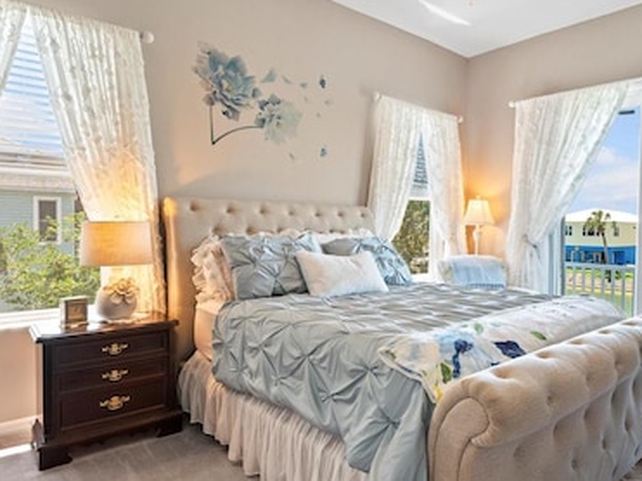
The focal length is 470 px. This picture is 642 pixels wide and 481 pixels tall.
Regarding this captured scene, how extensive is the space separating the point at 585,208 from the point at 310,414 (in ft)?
11.7

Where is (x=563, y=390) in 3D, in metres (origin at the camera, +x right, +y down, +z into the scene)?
(0.75, 0.47, 1.35)

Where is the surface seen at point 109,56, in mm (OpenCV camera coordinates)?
(-1204, -1091, 3049)

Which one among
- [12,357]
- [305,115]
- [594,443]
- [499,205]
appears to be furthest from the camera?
[499,205]

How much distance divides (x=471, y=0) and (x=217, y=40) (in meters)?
2.07

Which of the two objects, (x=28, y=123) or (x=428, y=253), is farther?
(x=428, y=253)

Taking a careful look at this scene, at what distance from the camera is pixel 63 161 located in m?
3.11

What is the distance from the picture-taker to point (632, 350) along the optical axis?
1643 millimetres

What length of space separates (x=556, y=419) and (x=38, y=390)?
2.59 metres

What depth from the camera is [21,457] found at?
2736 mm

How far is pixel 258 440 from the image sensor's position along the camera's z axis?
236 centimetres

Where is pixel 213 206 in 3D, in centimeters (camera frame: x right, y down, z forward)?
(-68, -23, 336)

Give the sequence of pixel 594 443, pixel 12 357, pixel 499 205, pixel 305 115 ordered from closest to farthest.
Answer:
pixel 594 443 → pixel 12 357 → pixel 305 115 → pixel 499 205

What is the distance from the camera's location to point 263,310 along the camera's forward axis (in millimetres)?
2496

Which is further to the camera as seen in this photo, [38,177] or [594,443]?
[38,177]

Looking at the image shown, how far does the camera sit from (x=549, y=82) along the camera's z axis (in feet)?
14.0

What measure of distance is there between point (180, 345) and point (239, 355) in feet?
2.65

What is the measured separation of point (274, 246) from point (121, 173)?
39.5 inches

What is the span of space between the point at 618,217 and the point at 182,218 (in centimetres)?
367

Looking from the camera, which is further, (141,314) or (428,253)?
(428,253)

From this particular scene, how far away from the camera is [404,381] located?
5.06 ft

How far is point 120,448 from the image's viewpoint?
9.14 ft

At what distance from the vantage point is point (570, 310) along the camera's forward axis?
211cm
